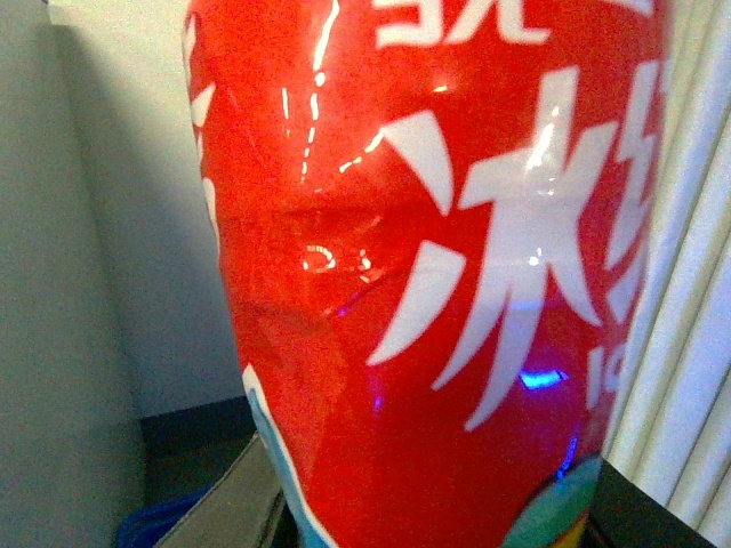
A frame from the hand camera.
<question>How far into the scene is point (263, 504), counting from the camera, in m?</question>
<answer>0.064 meters.</answer>
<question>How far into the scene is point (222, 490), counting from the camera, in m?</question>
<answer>0.066 meters.</answer>
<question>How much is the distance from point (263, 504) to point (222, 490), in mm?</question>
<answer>7 millimeters.</answer>
